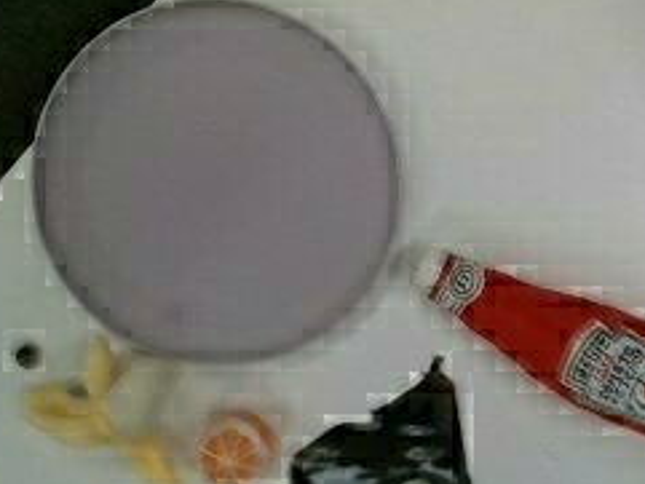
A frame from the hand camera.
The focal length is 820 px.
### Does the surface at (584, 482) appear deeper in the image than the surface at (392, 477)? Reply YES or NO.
YES

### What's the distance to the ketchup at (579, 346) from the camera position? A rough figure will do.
0.51m.

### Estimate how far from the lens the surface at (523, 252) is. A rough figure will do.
The camera is 0.57m from the surface at (523, 252).

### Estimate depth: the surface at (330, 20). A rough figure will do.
Depth: 0.58m.

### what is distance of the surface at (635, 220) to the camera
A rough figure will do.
Roughly 0.57m.

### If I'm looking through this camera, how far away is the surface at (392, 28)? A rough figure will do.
It's 0.58m away.

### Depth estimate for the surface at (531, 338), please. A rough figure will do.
About 0.52m.

